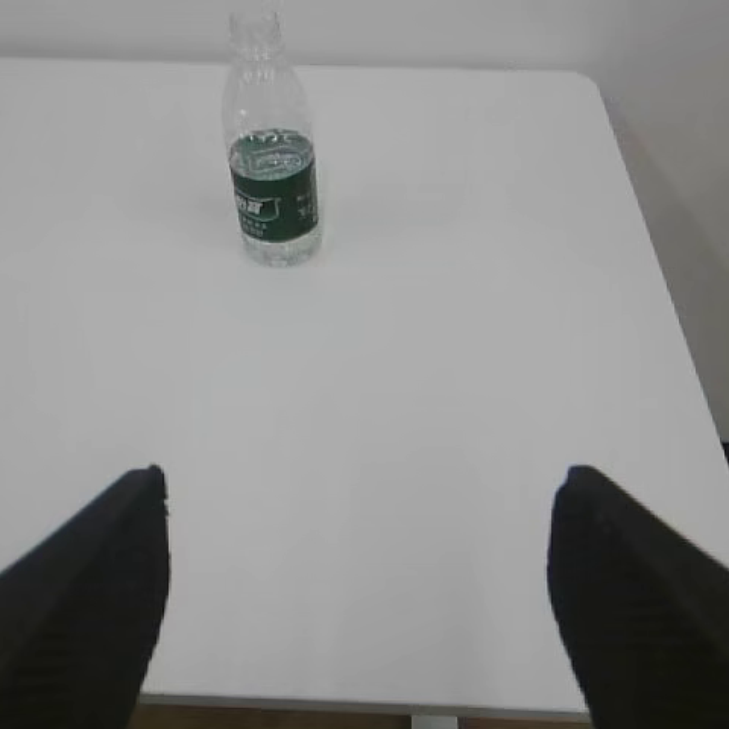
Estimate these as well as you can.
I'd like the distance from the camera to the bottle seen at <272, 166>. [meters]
That's 0.478 m.
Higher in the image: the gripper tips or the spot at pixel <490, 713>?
The gripper tips are higher in the image.
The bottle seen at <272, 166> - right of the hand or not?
no
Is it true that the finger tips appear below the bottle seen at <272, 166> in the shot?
Yes.
